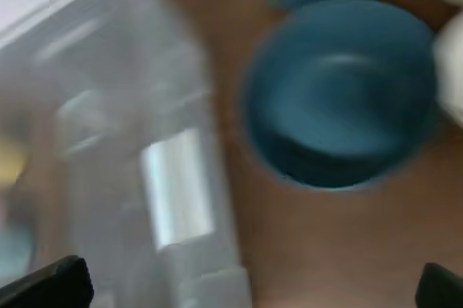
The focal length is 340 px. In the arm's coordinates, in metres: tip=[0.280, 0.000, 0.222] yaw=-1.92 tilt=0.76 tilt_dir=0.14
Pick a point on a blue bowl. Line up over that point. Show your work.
Blue bowl: pixel (342, 111)
Going straight down, the gripper lands at: (357, 258)
Offset right in the picture ≈ -0.005 m
Offset up in the picture ≈ 0.137 m
Picture right, in the arm's axes = (cos(yaw), sin(yaw)) = (cos(-1.92), sin(-1.92)) = (-0.342, -0.940)
Picture up, in the arm's axes = (-sin(yaw), cos(yaw)) = (0.940, -0.342)
Move = offset right · picture right + offset up · picture up = -0.005 · (-0.342, -0.940) + 0.137 · (0.940, -0.342) = (0.130, -0.042) m
New position = tip + move = (0.280, 0.000) + (0.130, -0.042) = (0.410, -0.042) m
Distance to move = √(0.130² + (-0.042)²) = 0.137 m
Lined up to begin with (within 0.02 m)? 0.137 ≥ 0.02, so no
